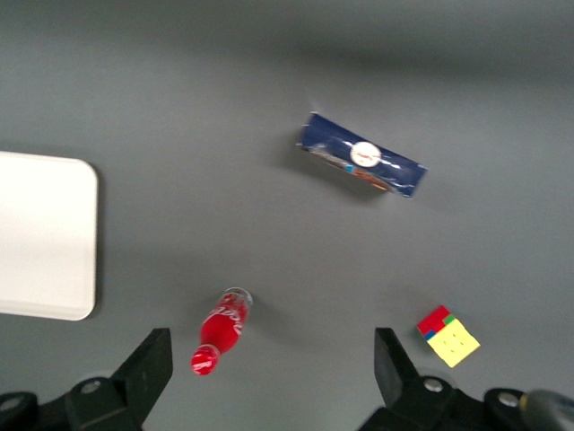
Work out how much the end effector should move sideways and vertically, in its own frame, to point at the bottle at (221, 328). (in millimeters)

82mm to the left, then 130mm down

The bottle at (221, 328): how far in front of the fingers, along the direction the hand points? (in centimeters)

27.9cm

